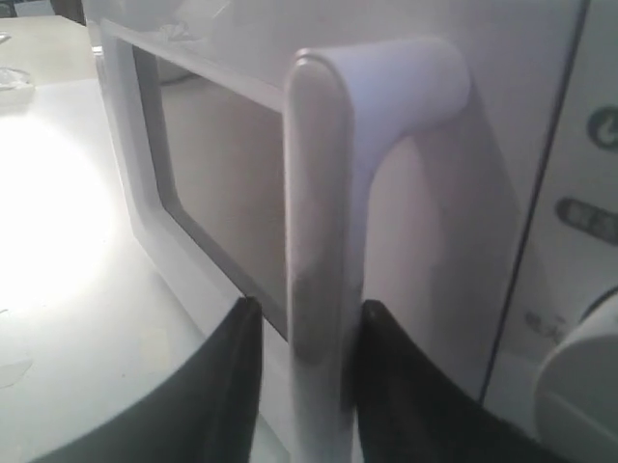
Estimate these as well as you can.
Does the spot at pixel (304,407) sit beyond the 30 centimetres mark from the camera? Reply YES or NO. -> NO.
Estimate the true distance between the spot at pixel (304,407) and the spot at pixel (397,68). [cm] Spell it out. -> Eight centimetres.
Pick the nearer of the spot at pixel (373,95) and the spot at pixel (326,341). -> The spot at pixel (373,95).
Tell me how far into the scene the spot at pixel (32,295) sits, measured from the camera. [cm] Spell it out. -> Thirty-seven centimetres.
